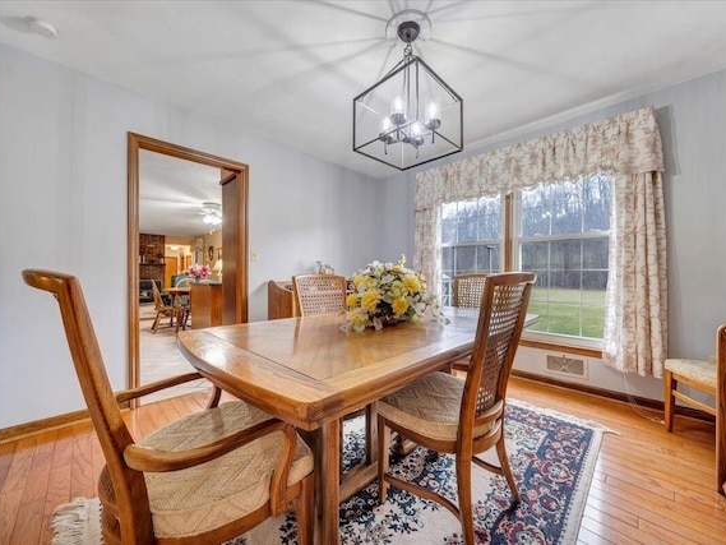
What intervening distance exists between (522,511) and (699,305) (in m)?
2.03

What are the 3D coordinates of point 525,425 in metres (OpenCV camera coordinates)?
(1.12, 1.05, 2.04)

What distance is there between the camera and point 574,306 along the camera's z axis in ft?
8.93

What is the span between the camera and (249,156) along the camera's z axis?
3.12m

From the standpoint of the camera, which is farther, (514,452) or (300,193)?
(300,193)

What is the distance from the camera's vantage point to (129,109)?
95.9 inches

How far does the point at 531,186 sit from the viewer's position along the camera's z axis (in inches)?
111

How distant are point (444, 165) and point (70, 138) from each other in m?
3.30

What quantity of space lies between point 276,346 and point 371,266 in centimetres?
66

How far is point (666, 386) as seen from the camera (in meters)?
1.95

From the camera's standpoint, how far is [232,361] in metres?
0.98

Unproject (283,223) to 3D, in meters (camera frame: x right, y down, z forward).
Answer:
(-0.87, -0.54, 3.43)

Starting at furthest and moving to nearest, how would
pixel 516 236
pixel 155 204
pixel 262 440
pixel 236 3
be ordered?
pixel 155 204 > pixel 516 236 > pixel 236 3 > pixel 262 440

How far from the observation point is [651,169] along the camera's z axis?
2151mm

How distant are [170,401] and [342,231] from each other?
2553mm

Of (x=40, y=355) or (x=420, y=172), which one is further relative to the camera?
(x=420, y=172)

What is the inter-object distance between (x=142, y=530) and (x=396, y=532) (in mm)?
945

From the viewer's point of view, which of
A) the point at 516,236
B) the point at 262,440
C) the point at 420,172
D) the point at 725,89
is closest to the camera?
the point at 262,440

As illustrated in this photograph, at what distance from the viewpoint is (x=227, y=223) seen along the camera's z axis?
3364 mm

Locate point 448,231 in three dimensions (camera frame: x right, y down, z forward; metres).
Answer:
(1.06, -0.50, 3.68)

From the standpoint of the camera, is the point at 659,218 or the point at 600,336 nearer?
the point at 659,218

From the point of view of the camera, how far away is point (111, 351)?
2382mm

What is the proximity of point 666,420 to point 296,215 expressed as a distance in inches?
142
